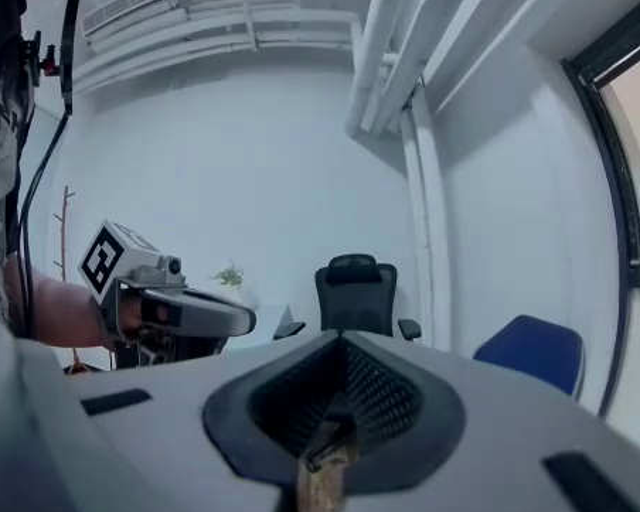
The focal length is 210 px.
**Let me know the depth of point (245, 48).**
Point (245, 48) sits about 121.8 cm away.

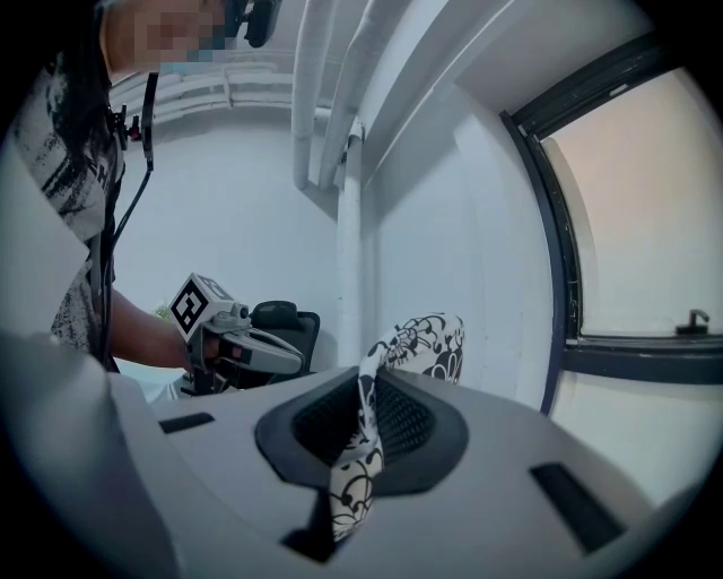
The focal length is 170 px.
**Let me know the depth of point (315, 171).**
Point (315, 171) sits about 126.8 cm away.

